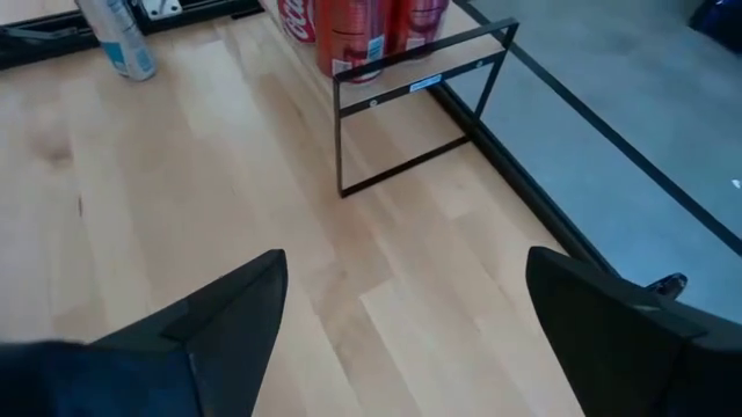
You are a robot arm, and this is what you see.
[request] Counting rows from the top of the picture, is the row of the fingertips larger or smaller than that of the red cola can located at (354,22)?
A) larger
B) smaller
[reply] A
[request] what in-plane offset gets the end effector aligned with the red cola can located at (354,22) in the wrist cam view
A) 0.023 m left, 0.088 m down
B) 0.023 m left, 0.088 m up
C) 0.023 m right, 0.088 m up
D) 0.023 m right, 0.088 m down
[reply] B
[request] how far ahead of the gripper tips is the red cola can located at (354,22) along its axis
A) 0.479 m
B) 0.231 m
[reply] B
